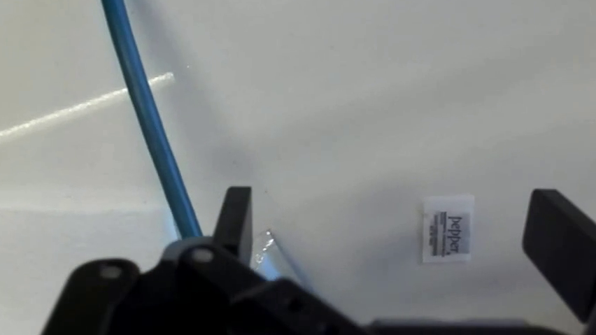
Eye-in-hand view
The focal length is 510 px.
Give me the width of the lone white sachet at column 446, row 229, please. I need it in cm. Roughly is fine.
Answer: 3 cm
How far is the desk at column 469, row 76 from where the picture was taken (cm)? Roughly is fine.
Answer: 23 cm
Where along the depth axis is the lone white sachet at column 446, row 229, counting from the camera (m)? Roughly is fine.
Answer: 0.26 m
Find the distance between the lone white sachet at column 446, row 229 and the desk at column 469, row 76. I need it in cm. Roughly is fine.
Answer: 8 cm
